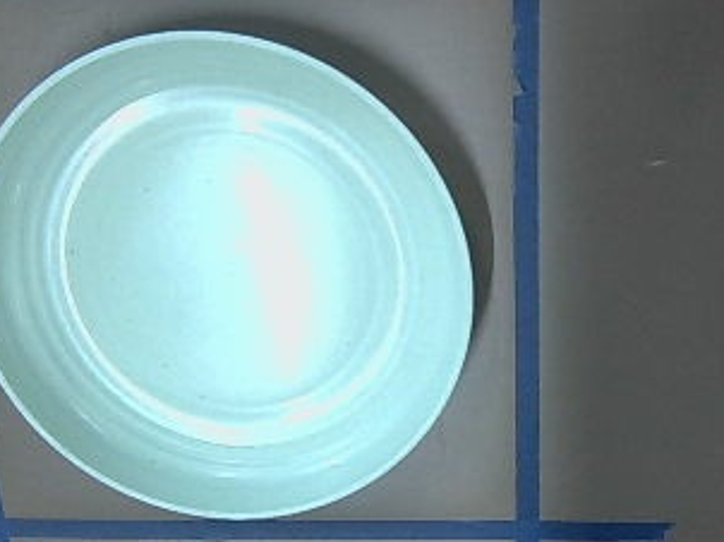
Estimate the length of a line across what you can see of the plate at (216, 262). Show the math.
Actual size ≈ 19.5 cm
Opposite edges: (216, 32), (216, 516)
Size in the image = 516 - 32 = 484 px
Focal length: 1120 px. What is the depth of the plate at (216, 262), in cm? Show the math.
Depth = focal length × actual size / size in the image = 1120 × 19.5 / 484 = 45.1 cm
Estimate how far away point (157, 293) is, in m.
0.45
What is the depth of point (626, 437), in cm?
47.1
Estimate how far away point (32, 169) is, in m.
0.43
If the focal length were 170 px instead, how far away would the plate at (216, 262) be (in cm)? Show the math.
Depth = focal length × actual size / size in the image = 170 × 19.5 / 484 = 6.8 cm
